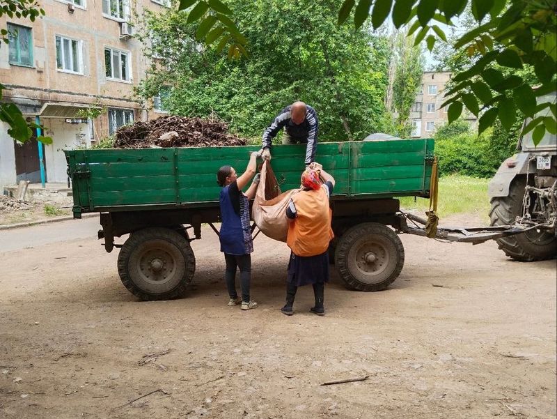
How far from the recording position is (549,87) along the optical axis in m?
1.30

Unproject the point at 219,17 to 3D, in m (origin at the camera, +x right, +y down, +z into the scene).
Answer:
(-0.28, -0.92, 2.38)

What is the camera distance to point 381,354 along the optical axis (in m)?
4.05

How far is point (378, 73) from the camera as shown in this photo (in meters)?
17.8

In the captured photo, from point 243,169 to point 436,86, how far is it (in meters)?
2.80

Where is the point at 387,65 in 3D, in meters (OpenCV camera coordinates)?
(3.89, -5.13, 17.77)

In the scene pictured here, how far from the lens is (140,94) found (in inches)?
671

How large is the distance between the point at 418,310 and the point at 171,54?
45.5 ft

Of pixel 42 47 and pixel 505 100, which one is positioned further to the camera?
pixel 42 47

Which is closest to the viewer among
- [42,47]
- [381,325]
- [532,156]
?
[381,325]

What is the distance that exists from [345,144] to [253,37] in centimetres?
963

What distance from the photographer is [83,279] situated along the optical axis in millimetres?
7527

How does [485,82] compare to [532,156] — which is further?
[532,156]

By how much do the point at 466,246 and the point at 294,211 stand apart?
5.36 meters

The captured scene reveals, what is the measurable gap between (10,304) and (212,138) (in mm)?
3302

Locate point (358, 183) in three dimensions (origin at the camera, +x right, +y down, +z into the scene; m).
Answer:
(0.99, -0.32, 6.14)

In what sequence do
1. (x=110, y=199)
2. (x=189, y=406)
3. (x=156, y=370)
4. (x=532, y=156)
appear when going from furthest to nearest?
(x=532, y=156) > (x=110, y=199) > (x=156, y=370) > (x=189, y=406)

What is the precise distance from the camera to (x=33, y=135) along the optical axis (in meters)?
3.60

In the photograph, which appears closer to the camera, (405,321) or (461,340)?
(461,340)

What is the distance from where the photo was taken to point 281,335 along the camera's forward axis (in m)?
4.70

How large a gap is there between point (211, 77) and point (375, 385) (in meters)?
13.5

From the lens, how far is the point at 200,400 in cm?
344

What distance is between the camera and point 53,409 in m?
3.38
